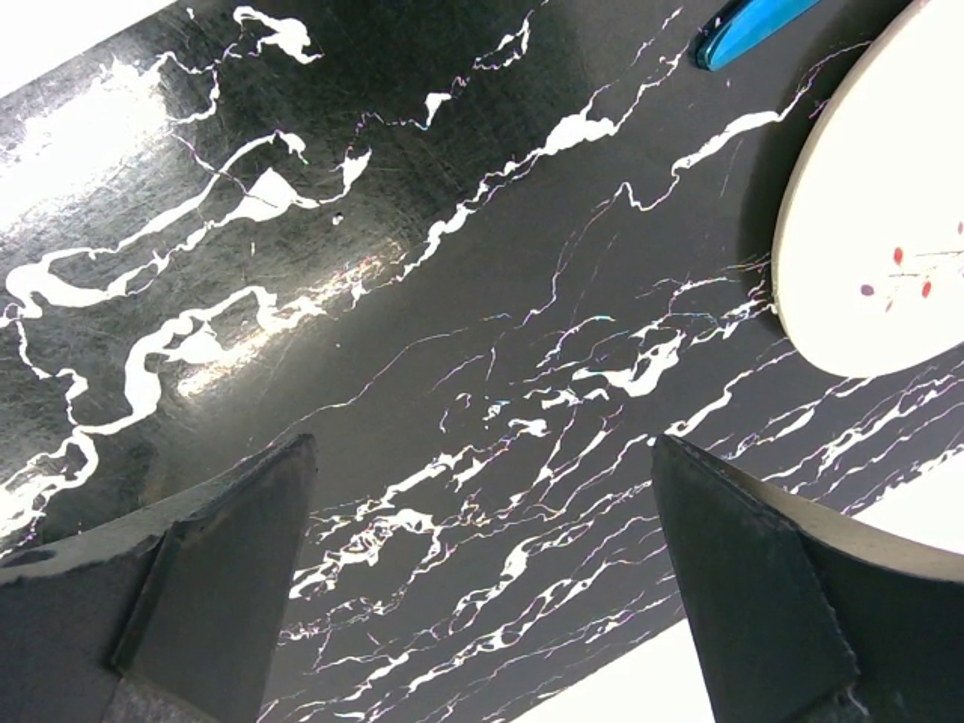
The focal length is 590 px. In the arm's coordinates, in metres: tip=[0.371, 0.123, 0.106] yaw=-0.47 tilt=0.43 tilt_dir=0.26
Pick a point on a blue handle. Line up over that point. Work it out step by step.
Blue handle: pixel (747, 30)
Spot straight below the gripper: (401, 288)
Gap right in the picture ≈ 0.129 m
Gap up in the picture ≈ 0.082 m
Picture right, in the arm's axes = (cos(yaw), sin(yaw)) = (cos(-0.47), sin(-0.47)) = (0.892, -0.453)
Picture up, in the arm's axes = (-sin(yaw), cos(yaw)) = (0.453, 0.892)
Move = gap right × picture right + gap up × picture up = 0.129 × (0.892, -0.453) + 0.082 × (0.453, 0.892) = (0.152, 0.015) m
New position = tip + move = (0.371, 0.123) + (0.152, 0.015) = (0.523, 0.138) m
Length of the move = √(0.152² + 0.015²) = 0.153 m
Lined up already (within 0.02 m)? 0.153 ≥ 0.02, so no
